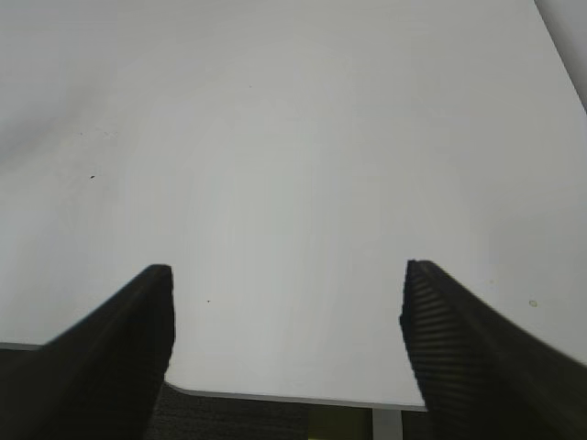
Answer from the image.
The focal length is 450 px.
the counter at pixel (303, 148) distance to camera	452 millimetres.
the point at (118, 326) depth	86 millimetres.
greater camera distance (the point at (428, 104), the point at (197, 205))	The point at (428, 104).
